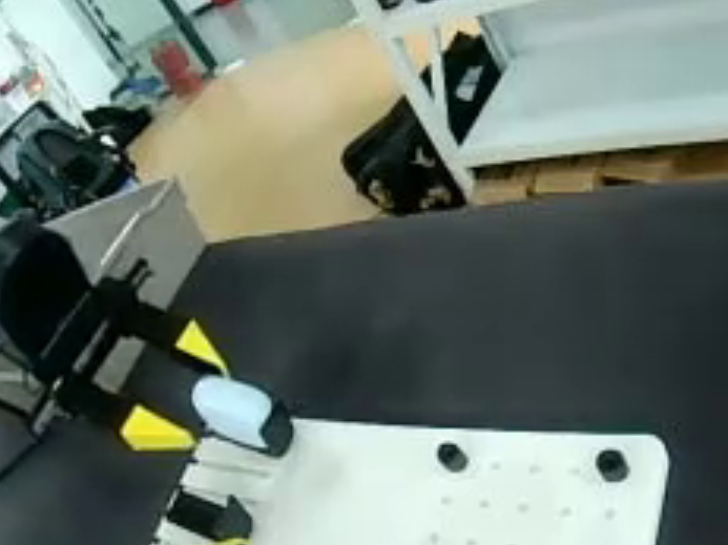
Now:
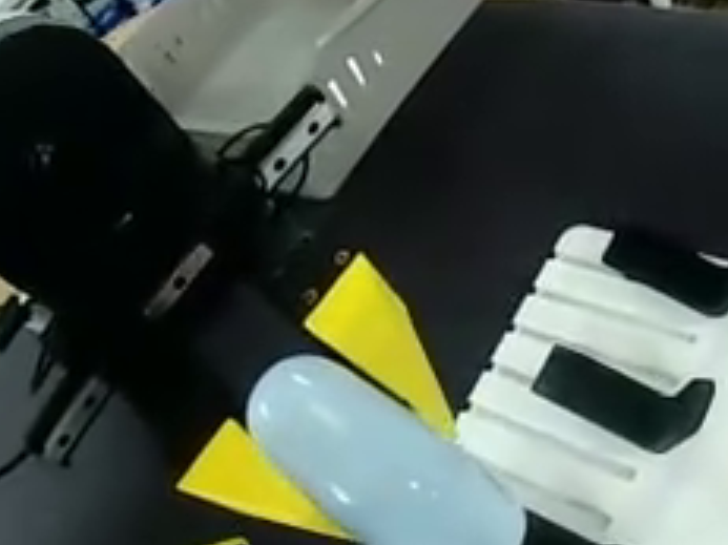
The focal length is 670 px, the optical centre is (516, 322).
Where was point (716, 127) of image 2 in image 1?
[317, 322]
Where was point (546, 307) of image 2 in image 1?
[202, 472]
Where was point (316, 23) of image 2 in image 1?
hidden
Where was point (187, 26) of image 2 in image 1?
hidden
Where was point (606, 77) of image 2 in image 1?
[263, 299]
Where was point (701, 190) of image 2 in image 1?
[299, 373]
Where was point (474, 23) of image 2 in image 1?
[198, 269]
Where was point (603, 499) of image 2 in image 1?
out of view
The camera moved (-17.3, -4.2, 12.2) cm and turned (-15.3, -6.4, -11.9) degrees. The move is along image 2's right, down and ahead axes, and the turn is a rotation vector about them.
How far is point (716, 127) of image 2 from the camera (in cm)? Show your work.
Same point in image 1: (317, 322)
Lens distortion: too large to triangulate
Depth ≈ 31.8 cm
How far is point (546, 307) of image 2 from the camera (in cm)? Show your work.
Same point in image 1: (202, 472)
Lens distortion: too large to triangulate
Depth ≈ 29.0 cm
